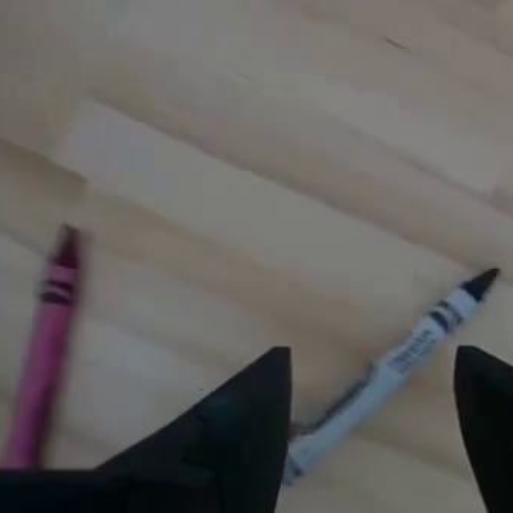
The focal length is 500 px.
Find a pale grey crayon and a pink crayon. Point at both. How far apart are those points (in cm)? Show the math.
Pale grey crayon: at (390, 371), depth ≈ 14.5 cm
Pink crayon: at (41, 354), depth ≈ 14.4 cm
Gap in the image plane ≈ 10.2 cm
Depth gap = 14.5 − 14.4 = 0.1 cm
Straight-line distance = √(gap in the image plane² + depth gap²) = √(10.2² + 0.1²) = 10.2 cm
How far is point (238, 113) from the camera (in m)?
0.155
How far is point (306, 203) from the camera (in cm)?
15.2
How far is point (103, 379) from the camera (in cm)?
14.6
